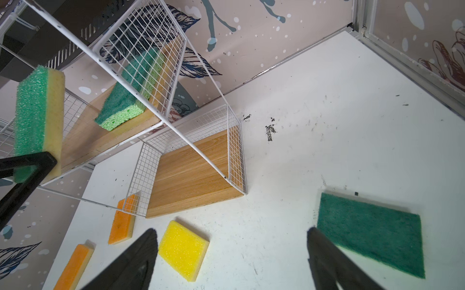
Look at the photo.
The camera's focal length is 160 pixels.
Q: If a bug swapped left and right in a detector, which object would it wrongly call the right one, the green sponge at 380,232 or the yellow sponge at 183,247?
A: the yellow sponge
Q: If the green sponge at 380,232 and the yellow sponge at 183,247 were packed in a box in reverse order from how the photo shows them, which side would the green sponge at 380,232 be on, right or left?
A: left
